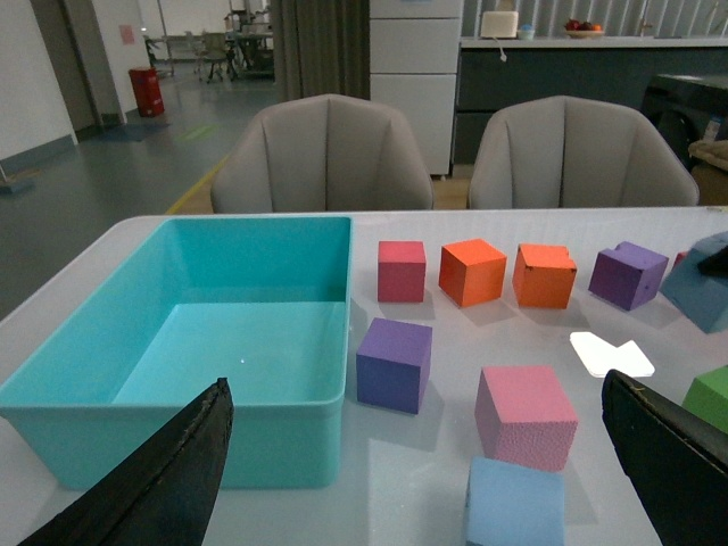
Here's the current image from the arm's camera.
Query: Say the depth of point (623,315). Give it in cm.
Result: 55.7 cm.
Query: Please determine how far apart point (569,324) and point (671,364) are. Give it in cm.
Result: 11.0 cm.
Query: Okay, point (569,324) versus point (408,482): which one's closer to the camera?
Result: Point (408,482).
